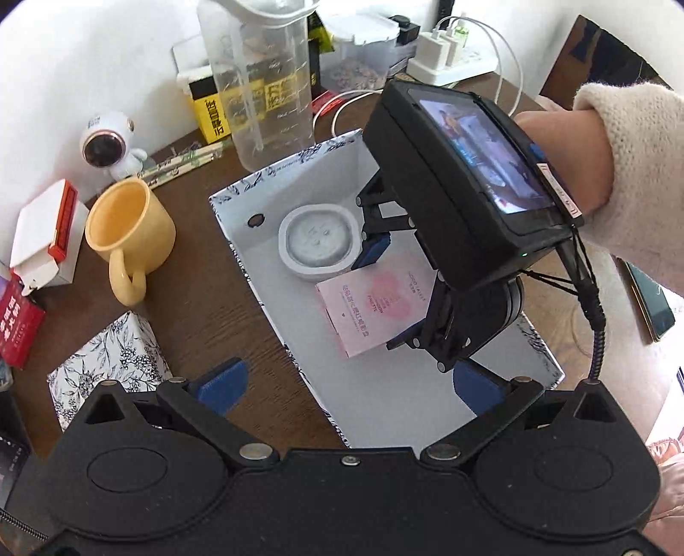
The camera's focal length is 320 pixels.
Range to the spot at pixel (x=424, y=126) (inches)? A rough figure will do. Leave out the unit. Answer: 4
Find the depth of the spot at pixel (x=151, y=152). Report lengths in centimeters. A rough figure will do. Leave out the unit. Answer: 37
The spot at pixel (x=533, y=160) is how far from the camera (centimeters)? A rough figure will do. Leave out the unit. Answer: 11
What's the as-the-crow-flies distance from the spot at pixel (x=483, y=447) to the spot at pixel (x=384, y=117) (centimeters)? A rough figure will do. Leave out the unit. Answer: 11
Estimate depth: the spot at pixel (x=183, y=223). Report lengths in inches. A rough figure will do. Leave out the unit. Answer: 13
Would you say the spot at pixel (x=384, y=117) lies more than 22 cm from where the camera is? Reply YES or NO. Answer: NO
